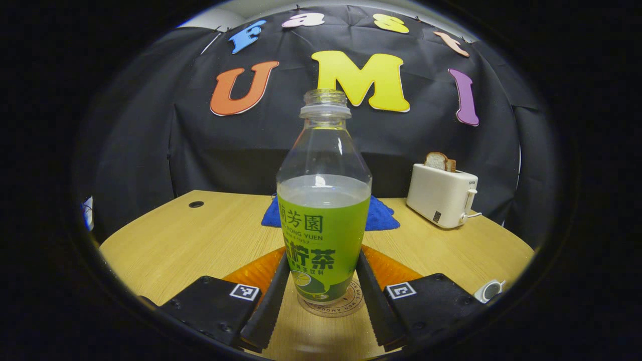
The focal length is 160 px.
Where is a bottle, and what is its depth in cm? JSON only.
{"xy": [324, 178], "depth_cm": 8.1}
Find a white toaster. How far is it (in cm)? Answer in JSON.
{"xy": [442, 191], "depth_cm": 29.3}
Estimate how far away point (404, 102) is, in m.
0.424
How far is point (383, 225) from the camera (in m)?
0.326
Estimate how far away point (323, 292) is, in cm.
10.2
